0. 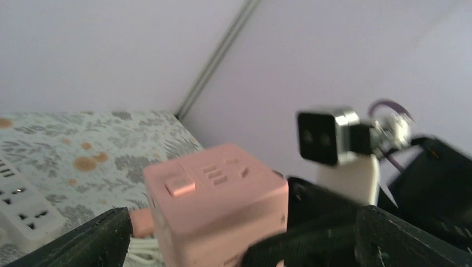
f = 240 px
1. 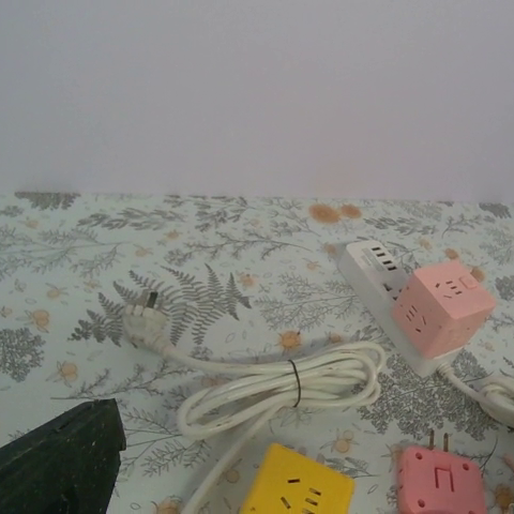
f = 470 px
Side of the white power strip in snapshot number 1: right.
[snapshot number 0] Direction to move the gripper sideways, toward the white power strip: left.
